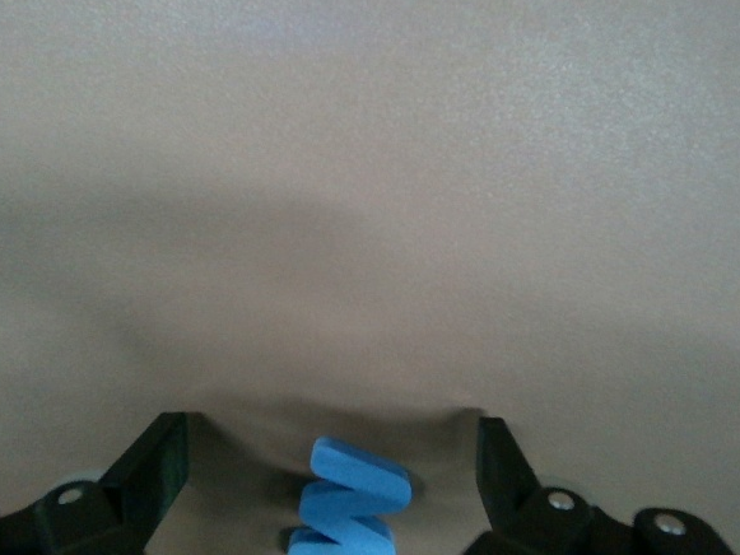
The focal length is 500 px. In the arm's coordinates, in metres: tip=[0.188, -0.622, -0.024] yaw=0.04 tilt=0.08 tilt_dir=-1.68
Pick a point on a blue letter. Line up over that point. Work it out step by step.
Blue letter: pixel (354, 493)
Spot straight below the gripper: (333, 441)
Error right in the image ≈ 0.008 m
Error up in the image ≈ 0.002 m
Image right, in the arm's axes = (cos(yaw), sin(yaw)) = (cos(0.04), sin(0.04)) = (0.999, 0.040)
Image up, in the arm's axes = (-sin(yaw), cos(yaw)) = (-0.040, 0.999)
Move = error right · image right + error up · image up = 0.008 · (0.999, 0.040) + 0.002 · (-0.040, 0.999) = (0.008, 0.002) m
Goal = tip + move = (0.188, -0.622) + (0.008, 0.002) = (0.196, -0.620) m
Distance to move = √(0.008² + 0.002²) = 0.008 m
Lined up before moving (within 0.02 m)? 0.008 < 0.02, so yes
